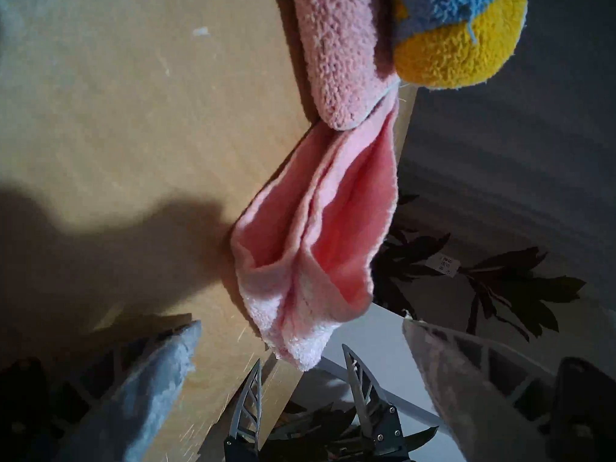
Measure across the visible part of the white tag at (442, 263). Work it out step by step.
True size ≈ 12.1 cm
Edge pixels: (430, 257), (457, 270)
Apparent size = √((457 - 430)² + (270 - 257)²) = 30 px
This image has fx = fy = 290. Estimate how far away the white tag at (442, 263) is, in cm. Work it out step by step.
Distance from the camera = focal length · true size / apparent size = 290 · 12.1 / 30 = 117.0 cm
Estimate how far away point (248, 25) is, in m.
0.081
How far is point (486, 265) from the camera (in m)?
1.155
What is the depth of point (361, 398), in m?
0.234
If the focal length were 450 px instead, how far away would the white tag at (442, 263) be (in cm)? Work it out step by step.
Distance from the camera = focal length · true size / apparent size = 450 · 12.1 / 30 = 181.5 cm
